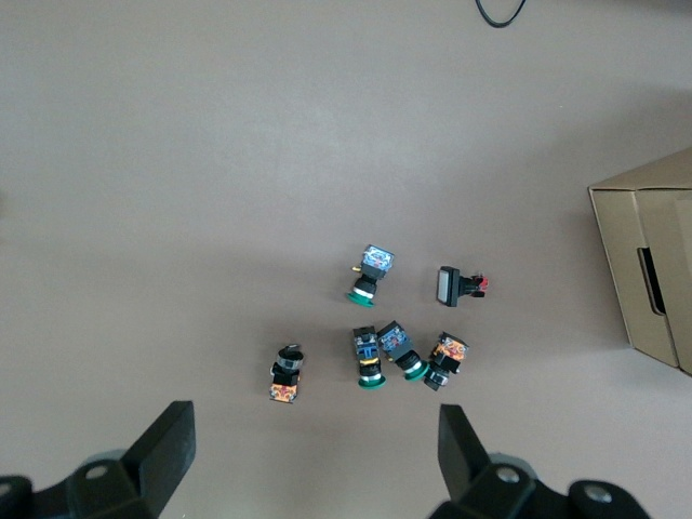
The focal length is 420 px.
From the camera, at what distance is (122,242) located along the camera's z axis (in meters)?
0.552

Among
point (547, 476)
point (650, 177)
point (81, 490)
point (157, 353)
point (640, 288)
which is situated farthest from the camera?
point (547, 476)

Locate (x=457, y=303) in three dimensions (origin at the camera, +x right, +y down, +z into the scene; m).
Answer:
(0.151, 0.058, 0.579)

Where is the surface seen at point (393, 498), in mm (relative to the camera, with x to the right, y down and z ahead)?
(66, 356, 621)

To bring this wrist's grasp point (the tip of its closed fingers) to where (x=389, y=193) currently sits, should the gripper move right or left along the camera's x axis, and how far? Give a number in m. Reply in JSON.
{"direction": "right", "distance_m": 0.065}

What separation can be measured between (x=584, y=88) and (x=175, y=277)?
595 mm

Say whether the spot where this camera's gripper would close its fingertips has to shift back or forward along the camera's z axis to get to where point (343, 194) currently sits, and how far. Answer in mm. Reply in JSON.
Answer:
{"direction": "forward", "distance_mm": 388}

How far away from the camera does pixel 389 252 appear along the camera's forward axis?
549 millimetres

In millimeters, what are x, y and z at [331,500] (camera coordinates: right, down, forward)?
(-26, 356, 619)

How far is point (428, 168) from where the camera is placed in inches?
21.68

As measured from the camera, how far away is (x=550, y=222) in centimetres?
56.7

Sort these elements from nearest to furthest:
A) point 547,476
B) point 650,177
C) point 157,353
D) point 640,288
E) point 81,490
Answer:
point 81,490 → point 650,177 → point 640,288 → point 157,353 → point 547,476

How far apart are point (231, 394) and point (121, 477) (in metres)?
0.512

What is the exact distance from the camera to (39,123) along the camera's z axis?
0.526 meters

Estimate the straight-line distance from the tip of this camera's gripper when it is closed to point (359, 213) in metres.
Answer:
0.413

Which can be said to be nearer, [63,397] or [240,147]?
[240,147]

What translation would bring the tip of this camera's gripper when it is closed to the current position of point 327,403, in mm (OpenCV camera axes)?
(-20, 144, 432)

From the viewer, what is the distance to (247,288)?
1.859 ft

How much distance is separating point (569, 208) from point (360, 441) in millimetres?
440

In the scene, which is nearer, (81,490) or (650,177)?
(81,490)

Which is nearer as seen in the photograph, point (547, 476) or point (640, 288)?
point (640, 288)

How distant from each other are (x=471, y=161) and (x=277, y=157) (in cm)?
25.5

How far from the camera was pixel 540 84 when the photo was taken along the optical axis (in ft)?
1.770

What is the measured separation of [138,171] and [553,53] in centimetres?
55.6

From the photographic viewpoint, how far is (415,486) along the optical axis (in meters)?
0.619

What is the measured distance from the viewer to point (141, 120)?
1.736 ft

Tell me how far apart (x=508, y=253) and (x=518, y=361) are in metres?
0.158
